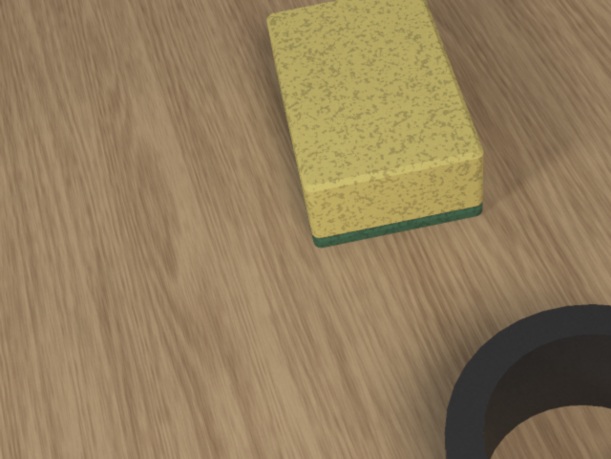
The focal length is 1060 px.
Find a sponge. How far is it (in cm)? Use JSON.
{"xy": [374, 119], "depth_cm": 44.2}
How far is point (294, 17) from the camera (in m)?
0.490
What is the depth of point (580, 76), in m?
0.500
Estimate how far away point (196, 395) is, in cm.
41.5
